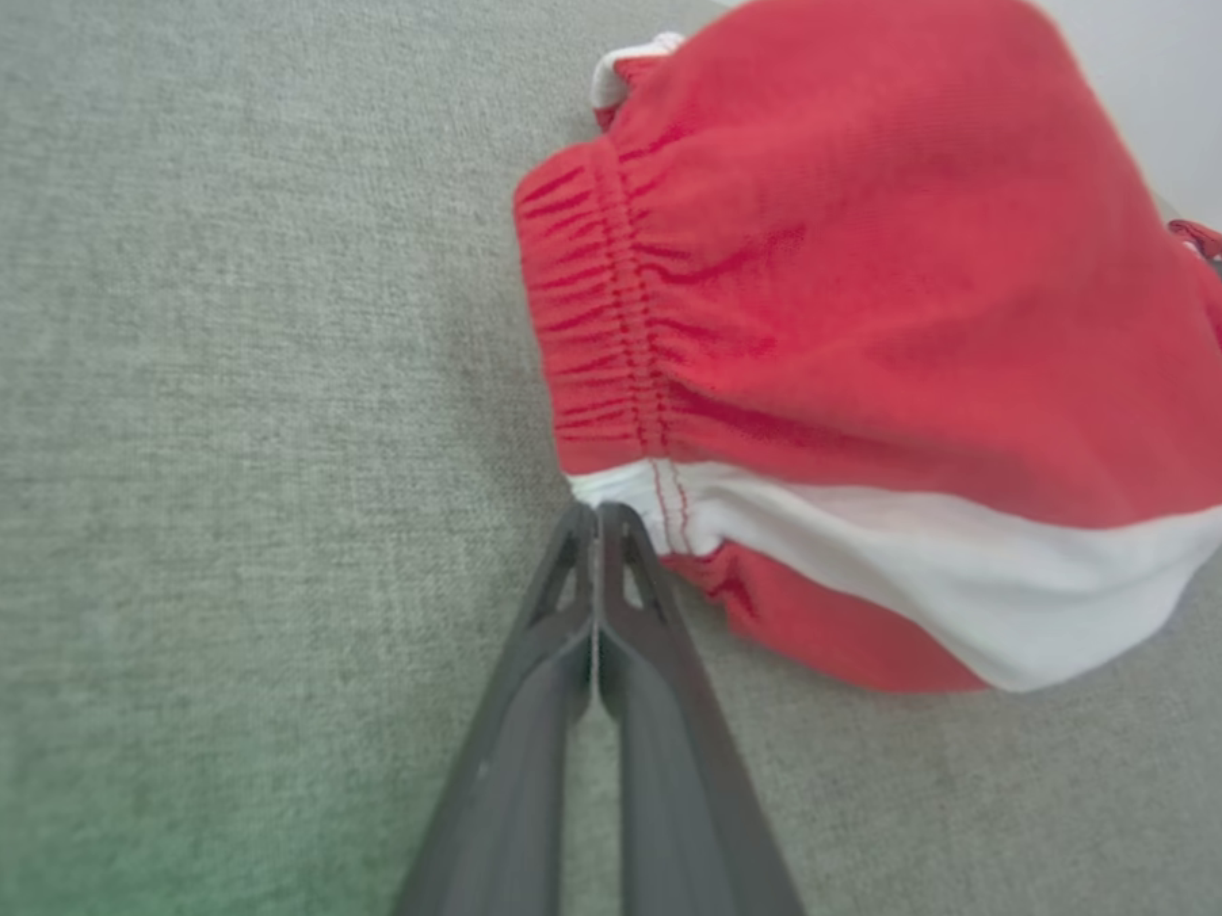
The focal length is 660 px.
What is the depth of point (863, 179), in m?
0.084
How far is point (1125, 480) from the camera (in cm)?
10.1
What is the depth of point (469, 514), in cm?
10.8
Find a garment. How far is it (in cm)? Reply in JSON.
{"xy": [920, 412], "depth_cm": 8.8}
